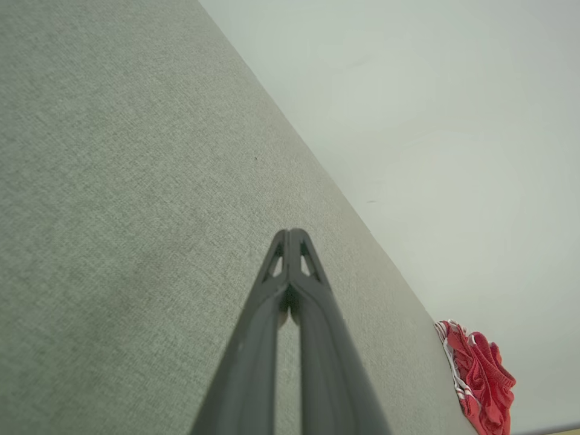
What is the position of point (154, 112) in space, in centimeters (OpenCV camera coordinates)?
(-8.3, -6.5, 18.0)

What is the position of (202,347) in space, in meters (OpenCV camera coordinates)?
(-0.044, 0.065, 0.143)

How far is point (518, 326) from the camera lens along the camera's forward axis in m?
0.795

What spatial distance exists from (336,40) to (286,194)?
376 millimetres

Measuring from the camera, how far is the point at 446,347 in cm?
52.1

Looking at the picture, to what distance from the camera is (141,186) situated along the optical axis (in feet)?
0.492

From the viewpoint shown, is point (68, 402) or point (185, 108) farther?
point (185, 108)

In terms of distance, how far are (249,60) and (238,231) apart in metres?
0.446

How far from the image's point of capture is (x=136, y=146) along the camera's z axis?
158 mm

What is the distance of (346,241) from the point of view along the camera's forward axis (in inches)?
13.25

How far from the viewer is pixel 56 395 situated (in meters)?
0.095

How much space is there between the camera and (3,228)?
100mm

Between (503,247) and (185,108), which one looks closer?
(185,108)

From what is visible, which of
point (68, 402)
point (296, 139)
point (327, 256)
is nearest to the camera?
point (68, 402)

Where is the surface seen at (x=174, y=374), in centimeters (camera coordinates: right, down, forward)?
(-5.3, 7.2, 12.8)

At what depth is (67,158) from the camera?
5.03 inches

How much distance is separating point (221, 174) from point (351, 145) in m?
0.441

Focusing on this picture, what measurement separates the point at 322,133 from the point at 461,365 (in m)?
0.488

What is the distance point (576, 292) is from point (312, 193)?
2.771 feet

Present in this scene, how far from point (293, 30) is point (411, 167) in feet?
1.108

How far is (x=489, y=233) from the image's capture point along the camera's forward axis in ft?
2.177

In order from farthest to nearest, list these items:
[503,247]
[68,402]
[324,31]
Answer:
[503,247]
[324,31]
[68,402]
